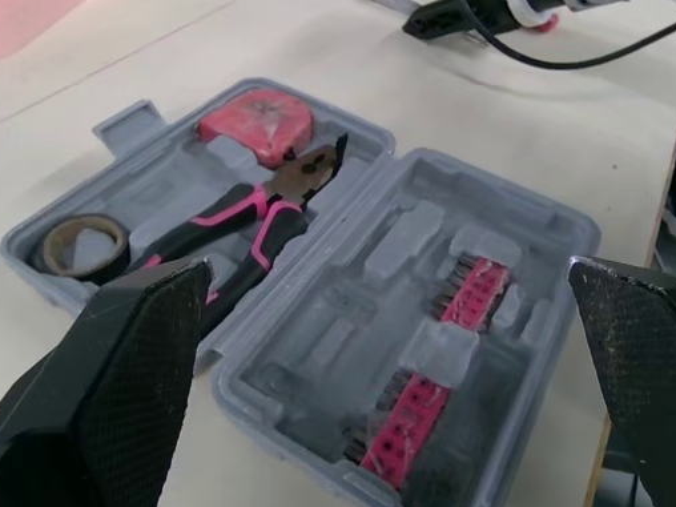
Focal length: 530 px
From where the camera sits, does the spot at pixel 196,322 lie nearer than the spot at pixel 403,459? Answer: Yes
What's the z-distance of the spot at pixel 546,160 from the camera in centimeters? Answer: Looks like 35.2 cm.
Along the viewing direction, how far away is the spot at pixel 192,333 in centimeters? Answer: Somewhere near 9.2 cm.
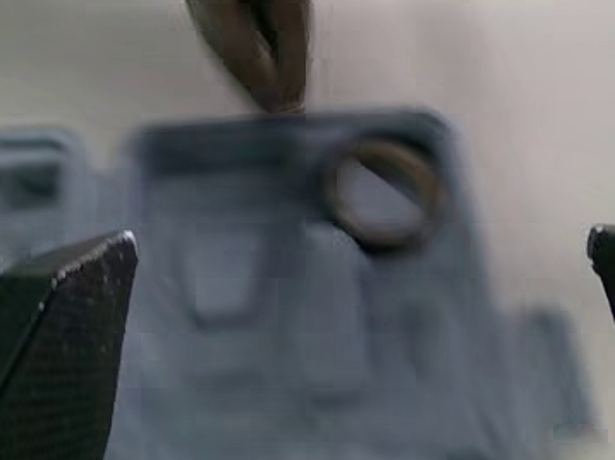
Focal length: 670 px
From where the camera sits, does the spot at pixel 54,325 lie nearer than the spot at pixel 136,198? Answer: Yes
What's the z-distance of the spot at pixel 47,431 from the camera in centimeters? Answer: Looks like 7.0 cm.
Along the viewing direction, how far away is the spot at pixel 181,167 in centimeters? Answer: Somewhere near 24.1 cm.
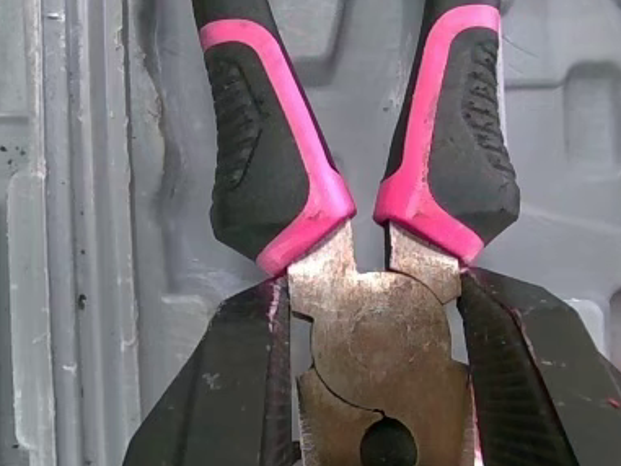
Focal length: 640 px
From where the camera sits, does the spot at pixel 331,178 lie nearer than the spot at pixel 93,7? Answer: Yes
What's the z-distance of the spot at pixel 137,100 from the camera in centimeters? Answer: Looks like 12.9 cm.
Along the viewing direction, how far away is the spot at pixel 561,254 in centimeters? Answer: Somewhere near 12.9 cm.
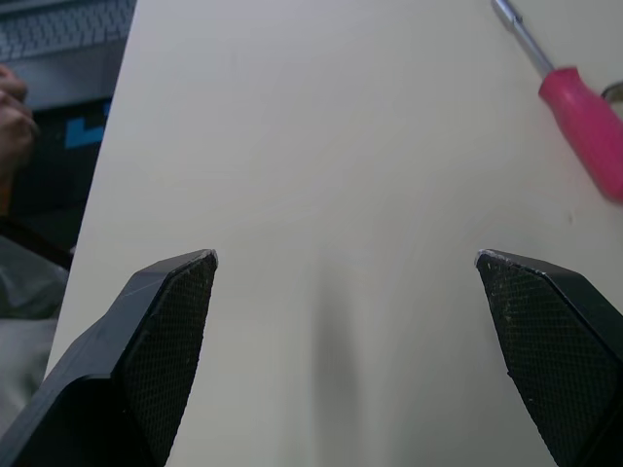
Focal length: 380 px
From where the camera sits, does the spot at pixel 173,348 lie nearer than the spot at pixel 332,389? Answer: Yes
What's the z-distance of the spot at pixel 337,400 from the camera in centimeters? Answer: Looks like 14.8 cm.
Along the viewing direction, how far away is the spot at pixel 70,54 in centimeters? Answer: Somewhere near 51.0 cm.
